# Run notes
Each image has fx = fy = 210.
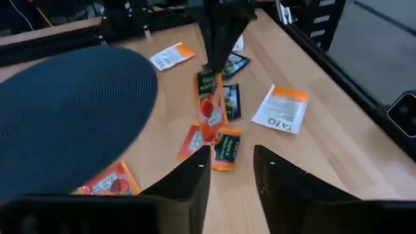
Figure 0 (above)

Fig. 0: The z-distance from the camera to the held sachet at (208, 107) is twenty-four centimetres.
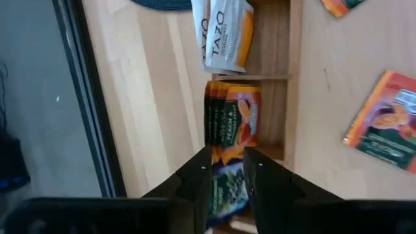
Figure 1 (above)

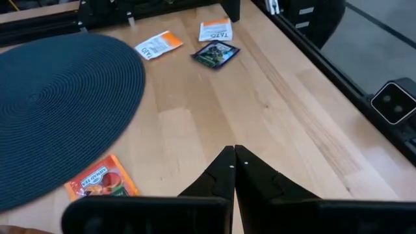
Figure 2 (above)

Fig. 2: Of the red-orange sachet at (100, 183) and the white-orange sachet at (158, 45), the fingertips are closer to the red-orange sachet.
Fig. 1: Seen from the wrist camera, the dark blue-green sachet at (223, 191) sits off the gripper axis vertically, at eight centimetres down.
